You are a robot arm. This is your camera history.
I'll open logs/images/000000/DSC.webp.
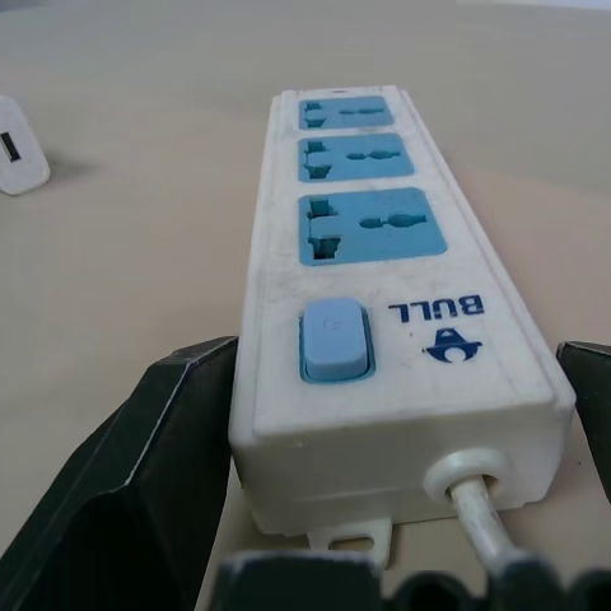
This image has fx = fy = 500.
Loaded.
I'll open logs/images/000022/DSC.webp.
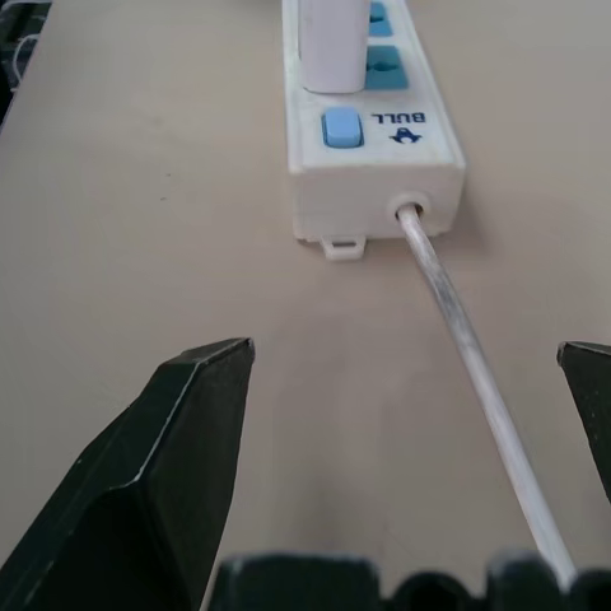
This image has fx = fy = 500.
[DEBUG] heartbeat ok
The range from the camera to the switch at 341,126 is 17.3 cm.
